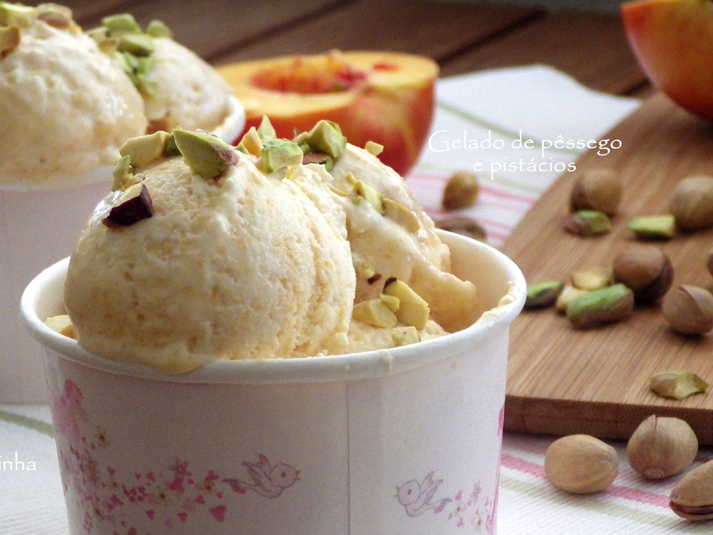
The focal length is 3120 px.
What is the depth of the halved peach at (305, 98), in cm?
85.0
